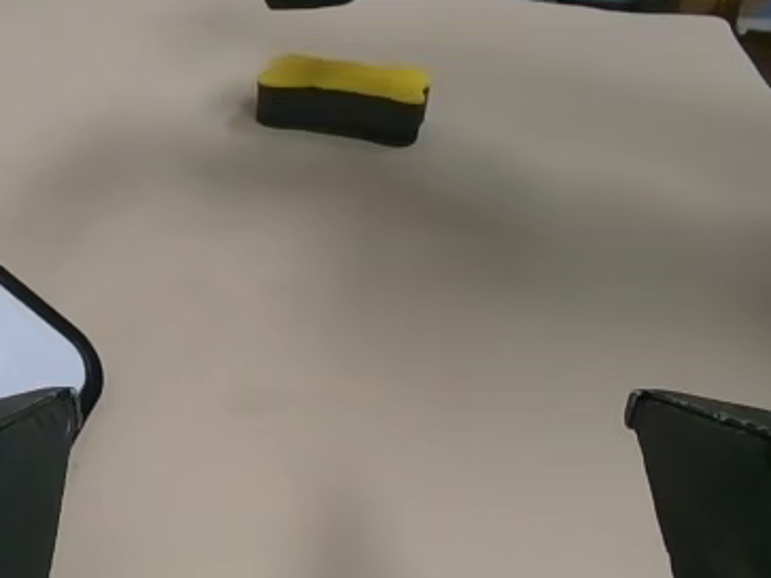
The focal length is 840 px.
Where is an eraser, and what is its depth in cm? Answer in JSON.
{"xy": [343, 92], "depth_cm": 36.0}
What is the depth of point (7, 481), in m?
0.078
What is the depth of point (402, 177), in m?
0.353
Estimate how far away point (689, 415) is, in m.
0.090
